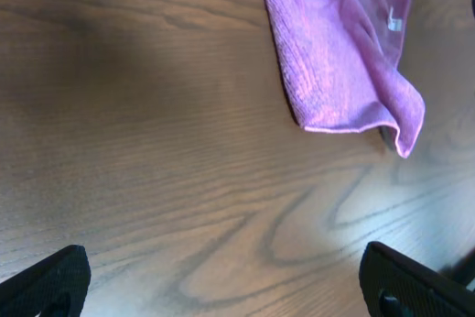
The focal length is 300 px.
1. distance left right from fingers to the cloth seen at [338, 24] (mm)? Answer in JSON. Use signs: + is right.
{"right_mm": 151}
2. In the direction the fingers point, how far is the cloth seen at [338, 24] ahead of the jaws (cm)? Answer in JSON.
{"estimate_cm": 34.0}
